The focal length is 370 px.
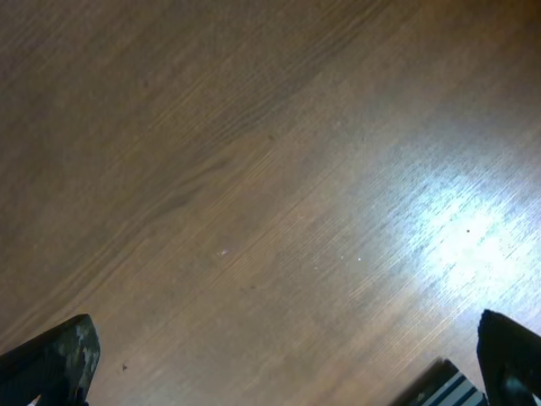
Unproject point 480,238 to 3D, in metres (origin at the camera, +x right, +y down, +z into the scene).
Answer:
(0.219, 0.037, 0.376)

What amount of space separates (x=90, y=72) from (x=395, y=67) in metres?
0.28

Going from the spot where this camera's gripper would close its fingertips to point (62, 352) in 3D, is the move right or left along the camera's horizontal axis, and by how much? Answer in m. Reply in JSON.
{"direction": "left", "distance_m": 0.042}

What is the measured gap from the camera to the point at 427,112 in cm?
35.2

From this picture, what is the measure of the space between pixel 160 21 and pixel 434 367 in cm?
44.3

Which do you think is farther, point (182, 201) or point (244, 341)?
point (244, 341)

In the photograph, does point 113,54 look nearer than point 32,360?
No

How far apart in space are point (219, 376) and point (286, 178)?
21.3 cm

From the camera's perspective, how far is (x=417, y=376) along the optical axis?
39.5cm

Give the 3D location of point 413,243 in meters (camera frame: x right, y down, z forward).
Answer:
(0.145, 0.041, 0.371)

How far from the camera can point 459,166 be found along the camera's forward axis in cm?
36.2

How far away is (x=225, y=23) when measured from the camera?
32.5 centimetres

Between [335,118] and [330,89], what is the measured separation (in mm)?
27

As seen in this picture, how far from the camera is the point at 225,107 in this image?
336 mm

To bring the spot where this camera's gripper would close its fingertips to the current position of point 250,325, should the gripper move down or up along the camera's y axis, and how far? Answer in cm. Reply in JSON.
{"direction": "down", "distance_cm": 8.9}

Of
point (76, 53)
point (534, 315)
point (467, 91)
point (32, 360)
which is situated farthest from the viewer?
point (534, 315)

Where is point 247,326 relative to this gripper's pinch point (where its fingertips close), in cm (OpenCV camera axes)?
(-2.4, 9.0, 27.4)

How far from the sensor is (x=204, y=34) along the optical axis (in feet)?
1.07

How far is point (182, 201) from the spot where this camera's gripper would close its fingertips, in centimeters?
26.6

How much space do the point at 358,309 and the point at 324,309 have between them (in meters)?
0.04

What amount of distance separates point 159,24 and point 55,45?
9.1 cm

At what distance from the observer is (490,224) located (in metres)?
0.38

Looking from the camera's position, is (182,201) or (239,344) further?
(239,344)

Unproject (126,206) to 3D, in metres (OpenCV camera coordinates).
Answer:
(-0.134, 0.004, 0.342)

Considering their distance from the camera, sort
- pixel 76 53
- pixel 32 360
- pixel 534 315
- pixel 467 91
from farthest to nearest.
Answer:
pixel 534 315, pixel 467 91, pixel 76 53, pixel 32 360

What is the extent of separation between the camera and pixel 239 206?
0.35m

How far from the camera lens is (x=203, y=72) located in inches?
12.97
